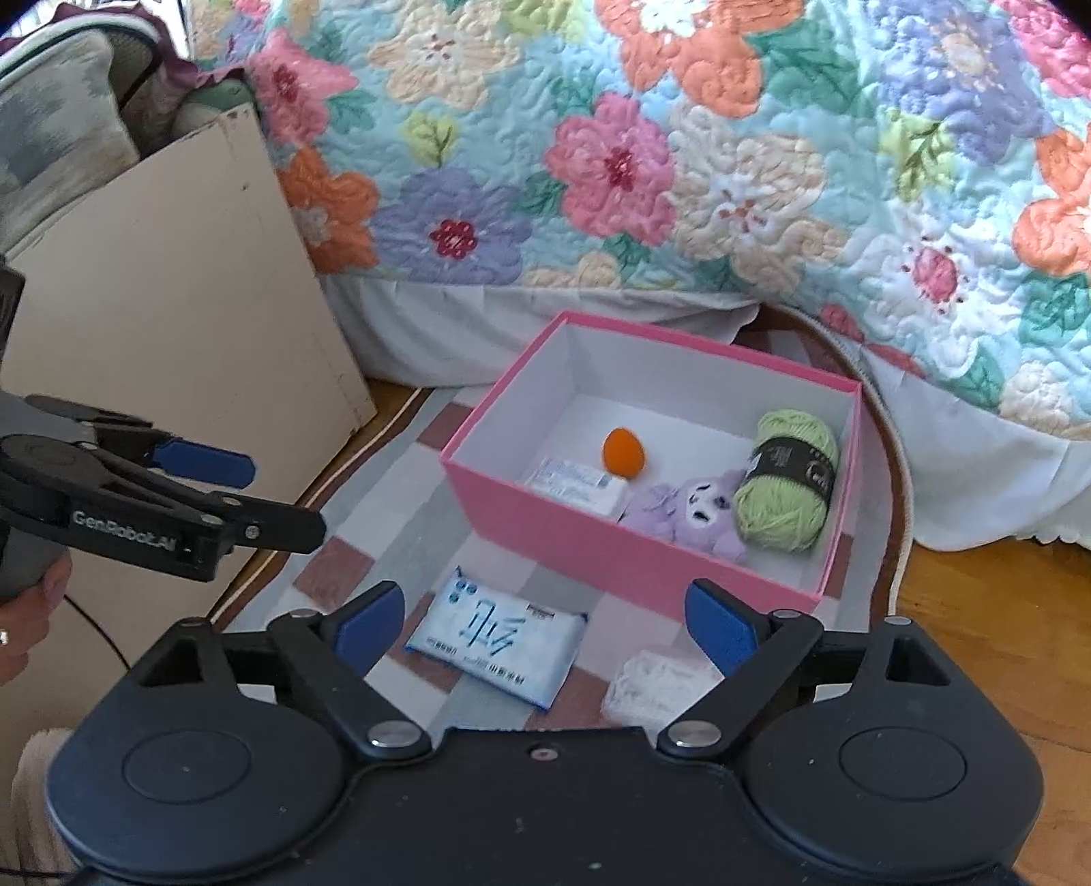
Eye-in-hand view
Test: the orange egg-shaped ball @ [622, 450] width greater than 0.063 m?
no

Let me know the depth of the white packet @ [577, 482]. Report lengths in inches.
Its depth is about 17.4 in.

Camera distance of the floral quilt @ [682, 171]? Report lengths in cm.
About 33.7 cm from the camera.

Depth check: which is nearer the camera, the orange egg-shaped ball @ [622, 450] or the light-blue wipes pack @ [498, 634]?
the light-blue wipes pack

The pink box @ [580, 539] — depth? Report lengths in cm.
The depth is 35.1 cm.

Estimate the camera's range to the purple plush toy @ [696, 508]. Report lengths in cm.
It's about 38.8 cm away.

